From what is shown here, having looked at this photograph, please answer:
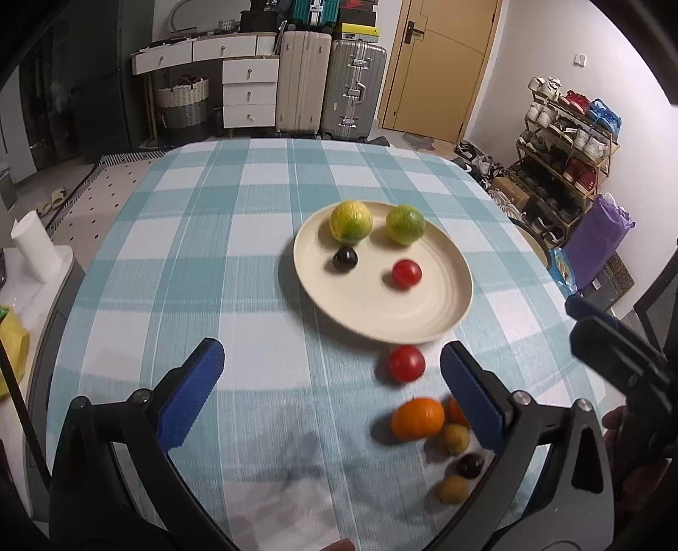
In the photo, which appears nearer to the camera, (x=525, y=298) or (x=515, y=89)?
(x=525, y=298)

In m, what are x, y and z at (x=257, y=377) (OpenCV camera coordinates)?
(-0.067, 0.100, 0.213)

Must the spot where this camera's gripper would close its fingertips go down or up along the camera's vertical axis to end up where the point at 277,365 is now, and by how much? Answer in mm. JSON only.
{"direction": "down", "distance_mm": 57}

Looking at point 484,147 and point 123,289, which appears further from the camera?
point 484,147

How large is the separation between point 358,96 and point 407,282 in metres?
1.852

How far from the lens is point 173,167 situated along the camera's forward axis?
1.454 ft

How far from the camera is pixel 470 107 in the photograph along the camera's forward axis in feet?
7.809

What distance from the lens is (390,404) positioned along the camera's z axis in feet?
0.692

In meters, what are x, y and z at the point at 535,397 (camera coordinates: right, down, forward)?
(0.252, 0.164, 0.219)

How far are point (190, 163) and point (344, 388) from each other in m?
0.505

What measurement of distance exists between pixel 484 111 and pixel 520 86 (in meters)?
0.636

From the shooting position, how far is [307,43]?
1306 millimetres

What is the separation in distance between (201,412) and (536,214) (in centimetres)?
213.6

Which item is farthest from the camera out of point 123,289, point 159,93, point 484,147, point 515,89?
point 484,147

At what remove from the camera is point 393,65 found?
80.62 inches

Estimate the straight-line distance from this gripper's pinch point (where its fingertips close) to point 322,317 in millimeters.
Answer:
136

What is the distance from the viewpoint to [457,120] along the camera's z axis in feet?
8.300

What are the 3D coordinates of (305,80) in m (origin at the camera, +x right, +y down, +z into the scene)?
(-0.197, -1.328, 1.524)

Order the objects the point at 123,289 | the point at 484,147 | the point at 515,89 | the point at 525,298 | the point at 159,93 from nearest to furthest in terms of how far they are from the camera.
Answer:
the point at 123,289 < the point at 525,298 < the point at 159,93 < the point at 515,89 < the point at 484,147

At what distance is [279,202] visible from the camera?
0.392 metres

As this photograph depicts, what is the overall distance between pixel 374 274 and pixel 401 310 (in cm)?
5.6

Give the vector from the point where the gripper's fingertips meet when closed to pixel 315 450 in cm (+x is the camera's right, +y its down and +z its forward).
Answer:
(-1.4, 11.7, 4.5)

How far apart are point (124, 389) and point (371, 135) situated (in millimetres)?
2610

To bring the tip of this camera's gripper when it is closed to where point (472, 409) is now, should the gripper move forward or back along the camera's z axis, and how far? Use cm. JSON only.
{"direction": "back", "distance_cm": 5.6}

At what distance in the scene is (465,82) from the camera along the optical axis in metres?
2.164

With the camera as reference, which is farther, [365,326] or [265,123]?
[265,123]

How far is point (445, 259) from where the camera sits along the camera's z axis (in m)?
0.338
